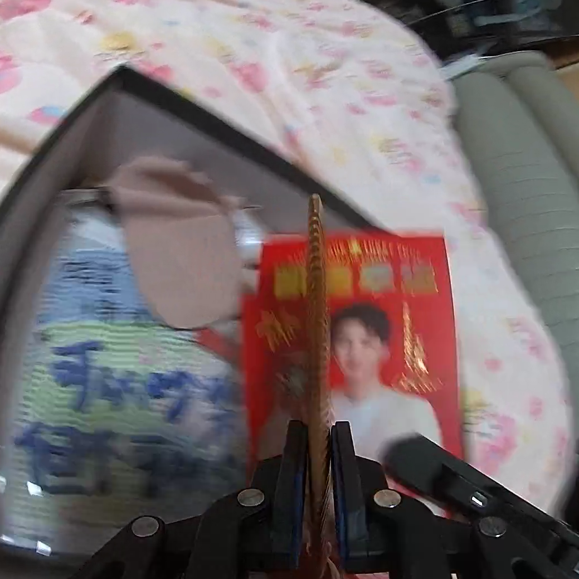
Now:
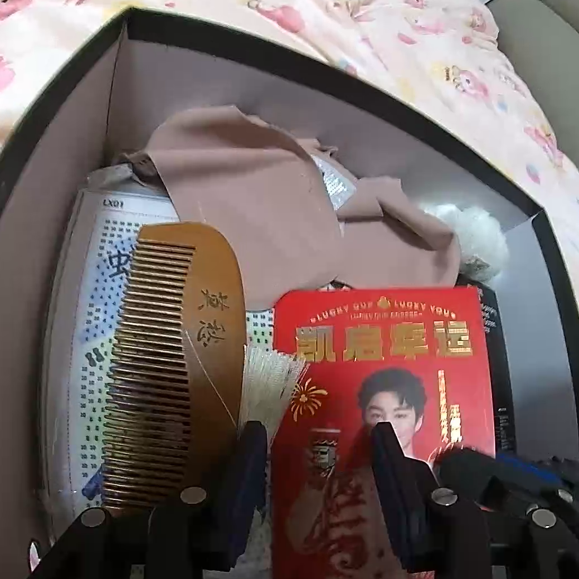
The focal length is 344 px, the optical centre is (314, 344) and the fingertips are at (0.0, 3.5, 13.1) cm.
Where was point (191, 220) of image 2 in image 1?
[133, 247]
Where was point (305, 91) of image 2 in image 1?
[240, 159]
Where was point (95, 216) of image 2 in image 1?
[60, 227]
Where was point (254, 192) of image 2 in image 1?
[183, 235]
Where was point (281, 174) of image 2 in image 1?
[206, 225]
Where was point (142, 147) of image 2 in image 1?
[107, 178]
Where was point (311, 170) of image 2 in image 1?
[229, 225]
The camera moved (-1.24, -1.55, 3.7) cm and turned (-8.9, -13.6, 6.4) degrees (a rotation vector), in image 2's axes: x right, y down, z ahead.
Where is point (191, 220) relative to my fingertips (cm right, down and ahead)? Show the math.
Same point in image 1: (133, 247)
Lens distortion: too large to triangulate
Depth: about 13.1 cm
Right of the camera: about -5.1 cm
Down from the camera: about -5.2 cm
From the fingertips = (right, down, depth) - fingertips = (-5.1, -5.2, 13.1) - (0.0, 3.5, 13.1) = (-5.1, -8.7, 0.0) cm
Between the fingers? no
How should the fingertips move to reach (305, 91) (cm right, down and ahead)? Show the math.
Same point in image 1: (240, 159)
Lens distortion: too large to triangulate
Depth: about 12.5 cm
Right of the camera: about -0.4 cm
Down from the camera: about -11.5 cm
From the fingertips = (right, down, depth) - fingertips = (-0.4, -11.5, 12.5) - (0.0, 3.5, 13.1) = (-0.4, -15.0, -0.6) cm
Between the fingers? no
